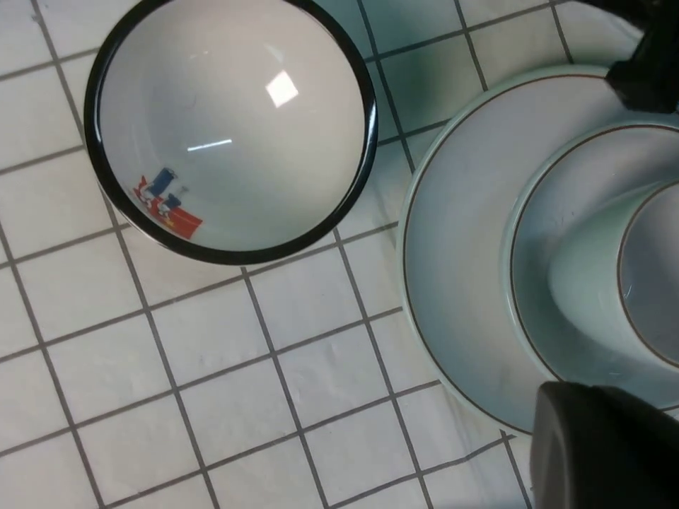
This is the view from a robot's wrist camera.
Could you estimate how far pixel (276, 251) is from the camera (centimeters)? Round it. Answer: Close to 25 cm.
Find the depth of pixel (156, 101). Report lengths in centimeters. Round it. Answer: The depth is 26 cm.
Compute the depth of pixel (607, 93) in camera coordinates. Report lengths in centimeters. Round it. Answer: Roughly 32 cm from the viewpoint.
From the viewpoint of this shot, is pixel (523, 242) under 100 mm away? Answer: No.
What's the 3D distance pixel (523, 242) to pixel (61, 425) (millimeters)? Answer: roughly 222 mm
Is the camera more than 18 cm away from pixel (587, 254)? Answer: Yes.
